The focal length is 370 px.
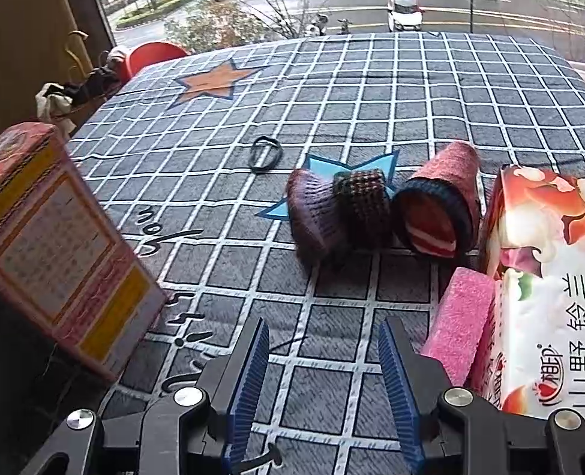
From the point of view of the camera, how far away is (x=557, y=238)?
0.146m

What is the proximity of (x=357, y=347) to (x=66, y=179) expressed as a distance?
184 mm

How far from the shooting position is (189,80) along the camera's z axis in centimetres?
53.1

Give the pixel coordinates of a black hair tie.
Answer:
(266, 153)

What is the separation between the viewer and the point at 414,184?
8.15 inches

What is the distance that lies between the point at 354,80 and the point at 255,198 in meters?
0.229

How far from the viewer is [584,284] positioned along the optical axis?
0.416 feet

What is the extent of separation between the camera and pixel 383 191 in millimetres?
213

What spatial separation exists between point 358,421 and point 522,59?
1.692 feet

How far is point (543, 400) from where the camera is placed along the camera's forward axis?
0.104 metres

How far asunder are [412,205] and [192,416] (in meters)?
0.177

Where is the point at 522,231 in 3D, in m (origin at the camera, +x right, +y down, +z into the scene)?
(0.112, -0.003, 0.156)

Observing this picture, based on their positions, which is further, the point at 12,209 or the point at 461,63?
the point at 461,63

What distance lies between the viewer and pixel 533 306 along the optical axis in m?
0.130

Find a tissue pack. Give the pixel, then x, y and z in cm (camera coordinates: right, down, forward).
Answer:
[576,295], at (12.3, 2.6, 12.5)

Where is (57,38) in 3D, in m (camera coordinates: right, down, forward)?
(-0.830, -0.676, 0.959)

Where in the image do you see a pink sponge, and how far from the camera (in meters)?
(459, 325), 0.152 meters

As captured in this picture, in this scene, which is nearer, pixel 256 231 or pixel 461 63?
pixel 256 231

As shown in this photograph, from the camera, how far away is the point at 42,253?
0.159 meters

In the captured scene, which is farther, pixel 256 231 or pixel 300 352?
pixel 256 231

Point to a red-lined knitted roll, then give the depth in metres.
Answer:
(438,206), 0.199 metres
